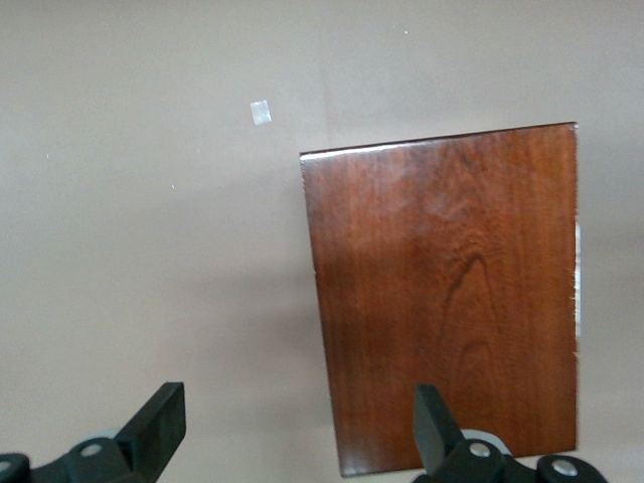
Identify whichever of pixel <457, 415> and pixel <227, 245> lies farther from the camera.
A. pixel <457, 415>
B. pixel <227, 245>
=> B. pixel <227, 245>
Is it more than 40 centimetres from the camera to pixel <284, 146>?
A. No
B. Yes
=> B. Yes
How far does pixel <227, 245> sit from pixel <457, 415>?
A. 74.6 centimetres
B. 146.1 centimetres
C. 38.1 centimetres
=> C. 38.1 centimetres
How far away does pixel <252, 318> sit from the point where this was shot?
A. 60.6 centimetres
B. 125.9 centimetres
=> A. 60.6 centimetres
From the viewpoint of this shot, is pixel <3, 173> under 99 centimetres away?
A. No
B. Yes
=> B. Yes
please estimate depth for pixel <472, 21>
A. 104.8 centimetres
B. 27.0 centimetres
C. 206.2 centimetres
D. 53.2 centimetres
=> D. 53.2 centimetres
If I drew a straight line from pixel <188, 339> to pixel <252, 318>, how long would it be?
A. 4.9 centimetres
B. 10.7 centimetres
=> B. 10.7 centimetres
